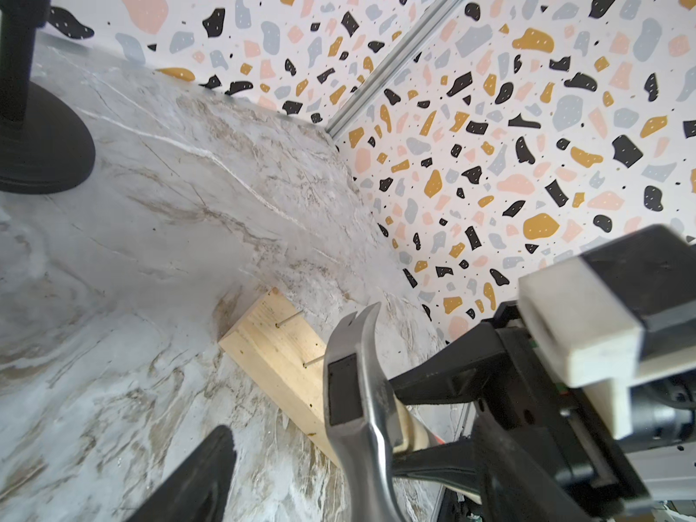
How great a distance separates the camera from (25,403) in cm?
18.6

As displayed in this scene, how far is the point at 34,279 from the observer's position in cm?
21.7

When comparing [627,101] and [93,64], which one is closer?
[93,64]

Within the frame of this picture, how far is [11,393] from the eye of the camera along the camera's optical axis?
18.3cm

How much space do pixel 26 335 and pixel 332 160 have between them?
0.60 metres

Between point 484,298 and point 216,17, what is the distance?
2.417ft

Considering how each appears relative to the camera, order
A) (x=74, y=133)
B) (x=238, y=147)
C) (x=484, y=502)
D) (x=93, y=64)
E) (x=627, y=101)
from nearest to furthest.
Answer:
(x=484, y=502), (x=74, y=133), (x=93, y=64), (x=238, y=147), (x=627, y=101)

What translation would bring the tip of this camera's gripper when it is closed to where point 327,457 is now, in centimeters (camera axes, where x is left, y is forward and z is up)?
(2.2, 24.1, -16.0)

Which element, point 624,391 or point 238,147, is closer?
point 624,391

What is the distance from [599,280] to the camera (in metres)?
0.10

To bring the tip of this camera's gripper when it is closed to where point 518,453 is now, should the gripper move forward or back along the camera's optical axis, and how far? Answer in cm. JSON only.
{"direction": "back", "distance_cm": 1.7}

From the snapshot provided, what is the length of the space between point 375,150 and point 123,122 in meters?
0.57

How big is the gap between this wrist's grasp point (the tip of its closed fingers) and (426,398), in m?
0.09

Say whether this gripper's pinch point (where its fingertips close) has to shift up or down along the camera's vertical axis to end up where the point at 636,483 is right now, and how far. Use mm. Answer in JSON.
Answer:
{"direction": "down", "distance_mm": 30}

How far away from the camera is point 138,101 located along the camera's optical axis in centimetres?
36.4

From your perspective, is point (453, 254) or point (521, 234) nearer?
point (521, 234)

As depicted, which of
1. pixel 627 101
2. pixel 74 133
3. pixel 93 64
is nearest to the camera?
pixel 74 133

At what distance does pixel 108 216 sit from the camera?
0.908ft

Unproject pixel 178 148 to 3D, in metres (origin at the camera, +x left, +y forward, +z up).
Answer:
(0.217, 0.376, 0.134)

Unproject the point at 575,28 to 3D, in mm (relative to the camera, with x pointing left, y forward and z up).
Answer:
(-434, 585, 414)

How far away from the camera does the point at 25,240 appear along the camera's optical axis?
0.732 ft

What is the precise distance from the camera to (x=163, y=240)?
30.6 cm

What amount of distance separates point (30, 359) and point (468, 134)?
0.77 meters

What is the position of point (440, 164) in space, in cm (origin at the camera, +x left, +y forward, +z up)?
(-22.3, 72.3, 21.8)

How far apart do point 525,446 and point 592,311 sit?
0.08 m

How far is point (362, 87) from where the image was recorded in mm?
749

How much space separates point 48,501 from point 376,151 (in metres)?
0.78
